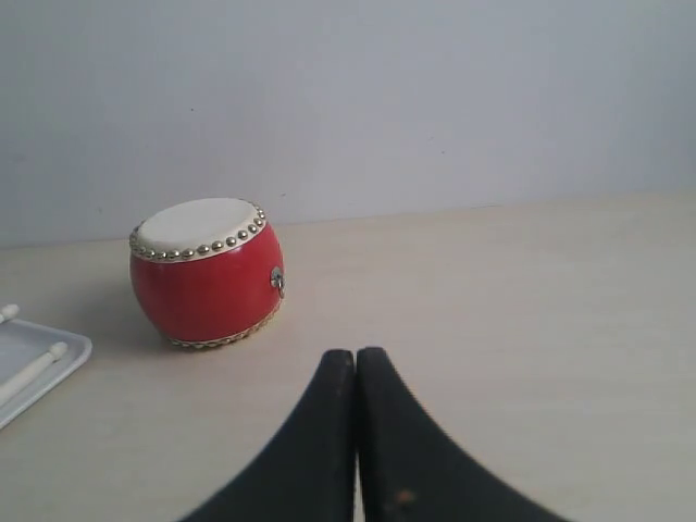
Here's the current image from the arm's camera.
Query: From what you can see, is the drum too wide to fit between fingers opened to 6.3cm?
Result: yep
Query: what's the camera-frame offset from the drum seen at (208, 273) to the tray seen at (79, 352) (left/right, up/down, forward/back)? Answer in centimetres. Use signs: + is right and up and forward.
Result: (-13.1, -7.6, +4.9)
